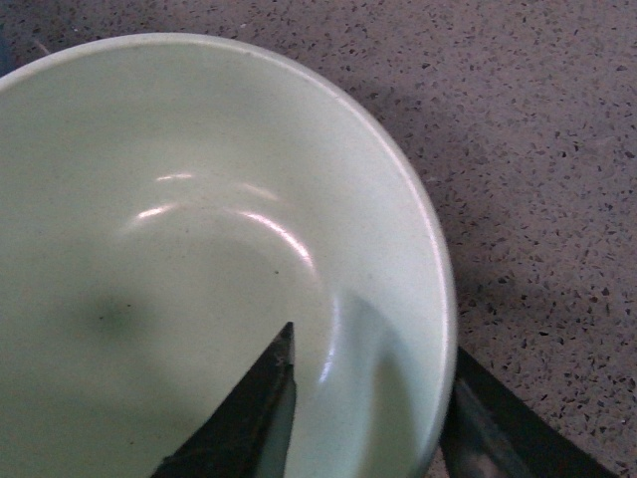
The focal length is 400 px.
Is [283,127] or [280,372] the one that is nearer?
[280,372]

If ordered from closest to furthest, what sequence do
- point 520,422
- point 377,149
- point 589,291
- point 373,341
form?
point 520,422 → point 377,149 → point 373,341 → point 589,291

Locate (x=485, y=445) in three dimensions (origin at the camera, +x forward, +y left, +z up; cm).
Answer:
(6.9, -2.9, -3.6)

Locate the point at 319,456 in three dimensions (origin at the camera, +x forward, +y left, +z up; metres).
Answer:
(0.118, 0.000, -0.064)

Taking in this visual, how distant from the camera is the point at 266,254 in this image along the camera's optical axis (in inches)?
5.40

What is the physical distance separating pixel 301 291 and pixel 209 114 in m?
0.06

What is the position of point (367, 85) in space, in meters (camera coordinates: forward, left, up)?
(0.156, -0.019, 0.063)

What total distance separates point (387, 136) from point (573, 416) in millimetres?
115

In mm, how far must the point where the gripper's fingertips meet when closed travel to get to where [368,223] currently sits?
31

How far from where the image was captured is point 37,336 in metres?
0.11

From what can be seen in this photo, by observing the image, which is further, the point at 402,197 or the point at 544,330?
the point at 544,330

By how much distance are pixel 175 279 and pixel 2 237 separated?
0.154 ft

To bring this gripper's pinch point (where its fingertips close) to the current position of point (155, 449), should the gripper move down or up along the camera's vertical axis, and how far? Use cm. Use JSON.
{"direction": "down", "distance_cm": 3.9}

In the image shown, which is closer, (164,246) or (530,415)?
(530,415)

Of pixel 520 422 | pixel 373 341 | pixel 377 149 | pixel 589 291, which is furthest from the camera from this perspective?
pixel 589 291

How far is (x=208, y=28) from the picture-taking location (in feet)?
0.53

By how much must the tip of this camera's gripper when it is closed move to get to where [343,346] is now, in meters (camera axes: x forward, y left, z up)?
(0.028, 0.000, -0.011)

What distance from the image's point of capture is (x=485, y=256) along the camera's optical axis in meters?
0.14

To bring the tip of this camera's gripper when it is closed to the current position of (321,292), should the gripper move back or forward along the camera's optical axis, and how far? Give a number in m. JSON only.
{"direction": "forward", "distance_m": 0.034}

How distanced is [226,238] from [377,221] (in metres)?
0.06

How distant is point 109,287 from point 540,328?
5.65 inches

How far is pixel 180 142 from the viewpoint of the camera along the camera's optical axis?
11.5 centimetres

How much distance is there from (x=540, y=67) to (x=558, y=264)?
0.08 metres

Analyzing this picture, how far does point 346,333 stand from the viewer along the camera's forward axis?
0.13 m

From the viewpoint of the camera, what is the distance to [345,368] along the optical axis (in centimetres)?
12.6

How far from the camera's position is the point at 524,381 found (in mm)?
132

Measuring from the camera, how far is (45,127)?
95mm
